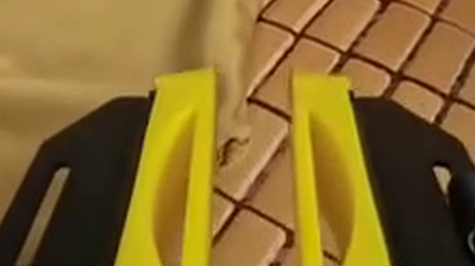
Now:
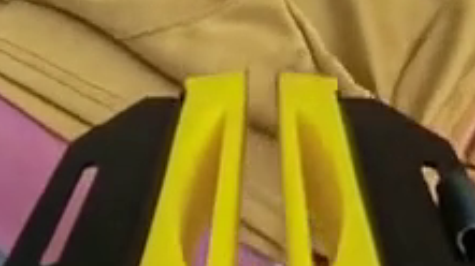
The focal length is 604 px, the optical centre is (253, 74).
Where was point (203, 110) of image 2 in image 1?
moved
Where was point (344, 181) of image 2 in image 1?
moved
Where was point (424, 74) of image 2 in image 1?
out of view
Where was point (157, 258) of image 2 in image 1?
moved
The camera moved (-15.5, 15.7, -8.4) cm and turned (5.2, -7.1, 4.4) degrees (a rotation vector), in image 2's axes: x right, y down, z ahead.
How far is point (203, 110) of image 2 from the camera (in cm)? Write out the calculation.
In image 1: it moved, so can't triangulate
Estimated depth ≈ 10.8 cm
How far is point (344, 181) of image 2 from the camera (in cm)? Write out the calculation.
In image 1: it moved, so can't triangulate
Estimated depth ≈ 9.0 cm
